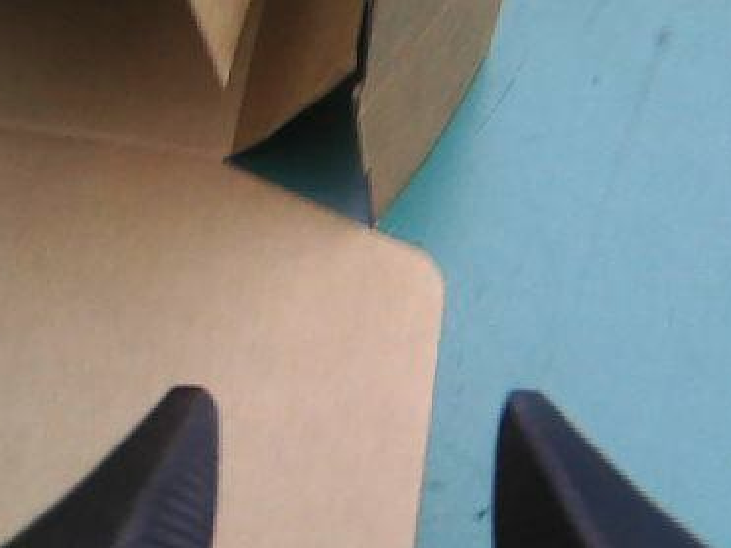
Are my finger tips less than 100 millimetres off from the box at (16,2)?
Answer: no
